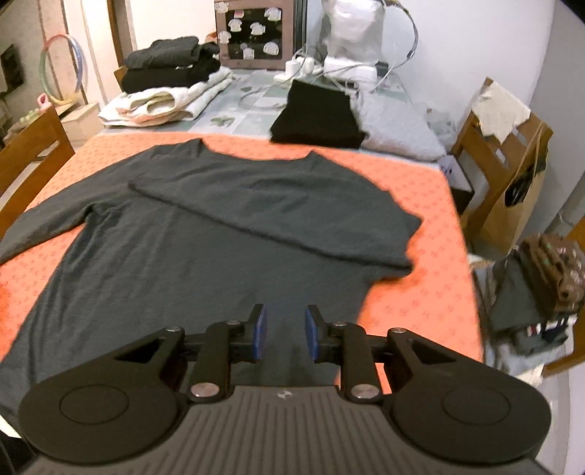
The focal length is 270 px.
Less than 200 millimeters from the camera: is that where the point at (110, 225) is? no
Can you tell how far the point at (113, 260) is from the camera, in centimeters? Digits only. 29.7
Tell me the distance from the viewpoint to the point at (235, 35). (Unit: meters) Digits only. 0.703
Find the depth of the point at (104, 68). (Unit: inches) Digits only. 73.0
